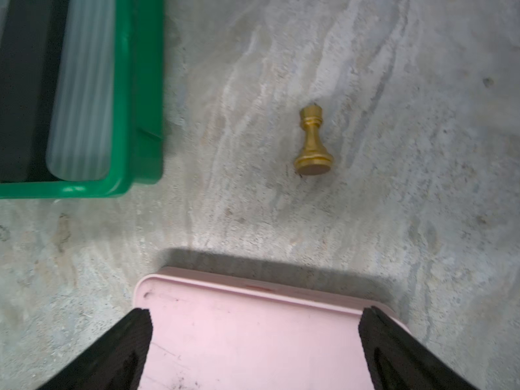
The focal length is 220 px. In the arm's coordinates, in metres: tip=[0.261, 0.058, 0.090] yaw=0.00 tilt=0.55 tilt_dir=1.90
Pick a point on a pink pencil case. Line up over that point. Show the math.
Pink pencil case: at (255, 340)
Where the gripper would land: (272, 267)
Error right in the image ~ -0.014 m
Error up in the image ~ -0.054 m
Image right, in the arm's axes = (cos(yaw), sin(yaw)) = (cos(0.00), sin(0.00)) = (1.000, 0.000)
Image up, in the arm's axes = (-sin(yaw), cos(yaw)) = (0.000, 1.000)
Move = error right * image right + error up * image up = -0.014 * (1.000, 0.000) + (-0.054) * (0.000, 1.000) = (-0.014, -0.054) m
Target = tip + move = (0.261, 0.058) + (-0.014, -0.054) = (0.247, 0.004) m
Length of the move = sqrt((-0.014)**2 + (-0.054)**2) = 0.056 m
Lined up to begin with (within 0.02 m)? 0.056 >= 0.02, so no
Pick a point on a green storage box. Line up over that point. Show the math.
Green storage box: at (135, 102)
Where the gripper would land: (272, 267)
Error right in the image ~ -0.091 m
Error up in the image ~ 0.113 m
Image right, in the arm's axes = (cos(yaw), sin(yaw)) = (cos(0.00), sin(0.00)) = (1.000, 0.000)
Image up, in the arm's axes = (-sin(yaw), cos(yaw)) = (0.000, 1.000)
Move = error right * image right + error up * image up = -0.091 * (1.000, 0.000) + 0.113 * (0.000, 1.000) = (-0.091, 0.113) m
Target = tip + move = (0.261, 0.058) + (-0.091, 0.113) = (0.170, 0.171) m
Length of the move = sqrt((-0.091)**2 + 0.113**2) = 0.145 m
Lined up to begin with (within 0.02 m)? 0.145 >= 0.02, so no
